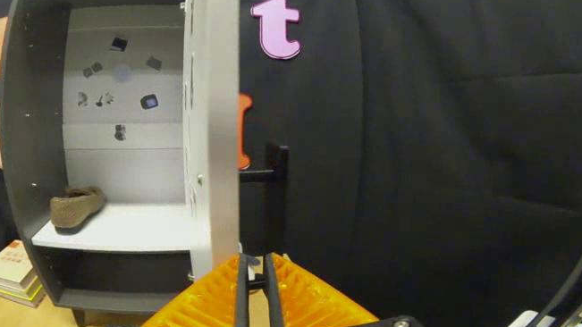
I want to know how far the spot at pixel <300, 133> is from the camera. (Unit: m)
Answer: Close to 1.051 metres.
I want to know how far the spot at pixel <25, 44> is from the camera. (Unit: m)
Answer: Close to 0.338 metres.
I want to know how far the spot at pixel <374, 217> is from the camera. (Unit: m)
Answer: Close to 1.093 metres.
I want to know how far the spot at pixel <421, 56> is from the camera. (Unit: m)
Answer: Close to 0.892 metres.
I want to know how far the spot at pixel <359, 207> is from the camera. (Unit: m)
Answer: Close to 1.142 metres.
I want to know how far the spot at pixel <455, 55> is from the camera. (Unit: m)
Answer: Close to 0.779 metres.
